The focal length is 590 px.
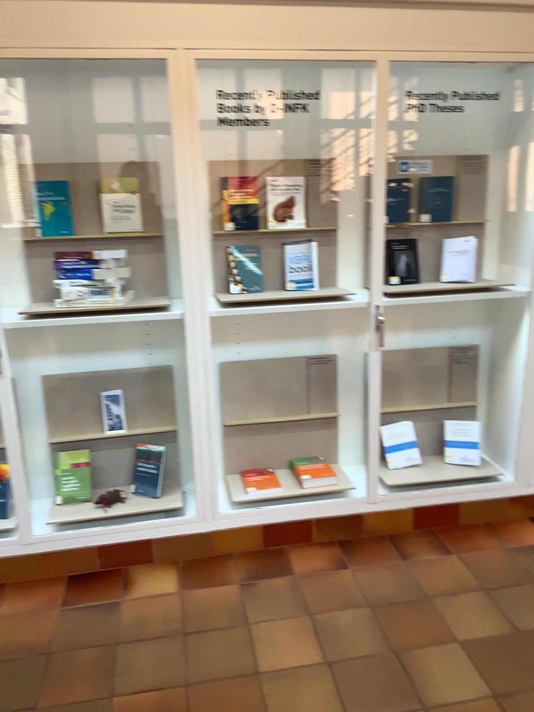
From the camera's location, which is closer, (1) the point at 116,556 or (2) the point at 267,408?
(1) the point at 116,556

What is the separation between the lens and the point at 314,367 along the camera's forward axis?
303 cm

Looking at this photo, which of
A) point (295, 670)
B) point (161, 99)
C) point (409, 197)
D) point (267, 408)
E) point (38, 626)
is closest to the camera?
point (295, 670)

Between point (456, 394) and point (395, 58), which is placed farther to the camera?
point (456, 394)

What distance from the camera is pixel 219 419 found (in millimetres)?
2981

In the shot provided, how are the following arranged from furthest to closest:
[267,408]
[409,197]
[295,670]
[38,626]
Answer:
[267,408] → [409,197] → [38,626] → [295,670]

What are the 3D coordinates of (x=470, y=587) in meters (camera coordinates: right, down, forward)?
(0.85, 0.96, 2.49)

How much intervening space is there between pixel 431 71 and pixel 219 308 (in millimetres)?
1511

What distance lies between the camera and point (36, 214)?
102 inches

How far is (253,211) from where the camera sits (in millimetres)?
2733

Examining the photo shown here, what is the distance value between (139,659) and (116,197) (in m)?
1.86

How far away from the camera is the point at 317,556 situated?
8.91 ft

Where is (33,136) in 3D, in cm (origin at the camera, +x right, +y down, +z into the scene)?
(-101, -95, 254)

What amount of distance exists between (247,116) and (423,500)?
6.60 ft

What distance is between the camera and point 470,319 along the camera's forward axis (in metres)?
3.16

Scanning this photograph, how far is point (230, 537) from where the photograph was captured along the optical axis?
278 centimetres

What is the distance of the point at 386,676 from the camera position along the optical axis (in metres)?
2.04

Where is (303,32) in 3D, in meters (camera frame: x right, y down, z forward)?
(0.14, -1.25, 2.28)

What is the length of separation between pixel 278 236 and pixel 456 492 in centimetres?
154

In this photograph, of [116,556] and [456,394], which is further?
[456,394]

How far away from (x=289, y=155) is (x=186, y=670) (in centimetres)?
218

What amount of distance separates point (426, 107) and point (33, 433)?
244cm

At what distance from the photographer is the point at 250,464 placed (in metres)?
3.07
